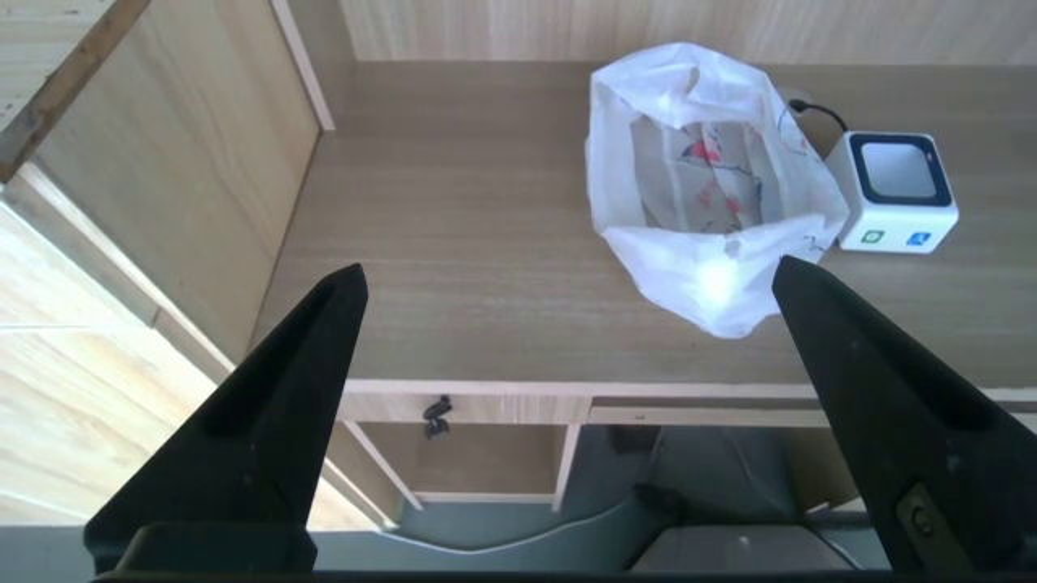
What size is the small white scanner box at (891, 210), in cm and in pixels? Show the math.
Actual size: about 12.2 cm
Edge pixels: (890, 252), (894, 134)
Size in the image = sqrt((894 - 890)^2 + (252 - 134)^2) = 118 px
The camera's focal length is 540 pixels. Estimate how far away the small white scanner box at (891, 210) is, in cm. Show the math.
Depth = focal length * actual size / size in the image = 540 * 12.2 / 118 = 55.8 cm
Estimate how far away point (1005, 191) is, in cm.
59.7
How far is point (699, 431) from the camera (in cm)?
116.5
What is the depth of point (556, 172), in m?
0.611
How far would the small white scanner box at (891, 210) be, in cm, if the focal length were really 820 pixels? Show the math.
Depth = focal length * actual size / size in the image = 820 * 12.2 / 118 = 84.8 cm
